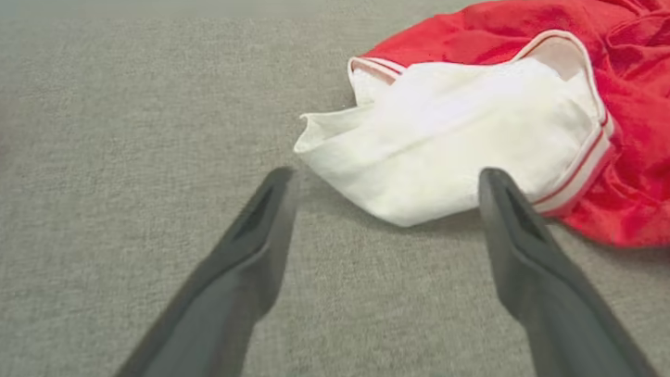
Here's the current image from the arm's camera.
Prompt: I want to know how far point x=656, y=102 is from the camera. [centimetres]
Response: about 20.5 centimetres

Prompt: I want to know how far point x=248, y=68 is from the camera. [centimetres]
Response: about 28.1 centimetres

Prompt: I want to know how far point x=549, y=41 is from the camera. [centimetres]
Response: about 19.6 centimetres

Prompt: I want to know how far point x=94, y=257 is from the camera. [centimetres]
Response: about 19.0 centimetres

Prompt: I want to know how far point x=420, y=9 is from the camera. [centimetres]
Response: about 34.5 centimetres

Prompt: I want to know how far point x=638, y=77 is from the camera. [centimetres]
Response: about 22.9 centimetres

